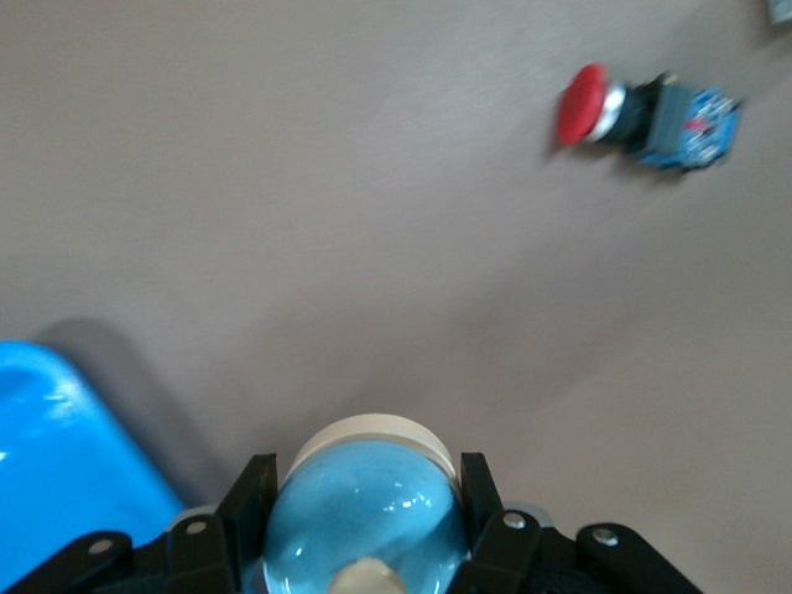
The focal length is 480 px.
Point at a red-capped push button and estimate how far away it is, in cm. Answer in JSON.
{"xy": [644, 111], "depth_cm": 23.2}
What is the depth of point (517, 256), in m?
0.266
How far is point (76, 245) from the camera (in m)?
0.264
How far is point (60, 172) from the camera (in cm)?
26.0
